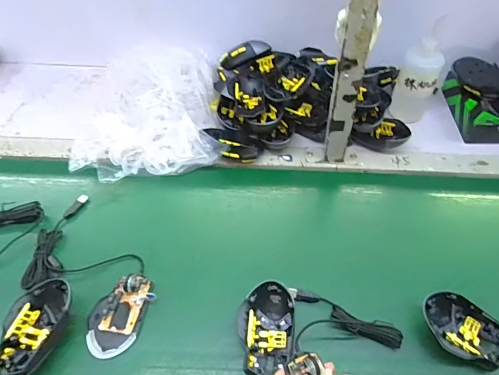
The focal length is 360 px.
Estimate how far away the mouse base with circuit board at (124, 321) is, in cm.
49.6
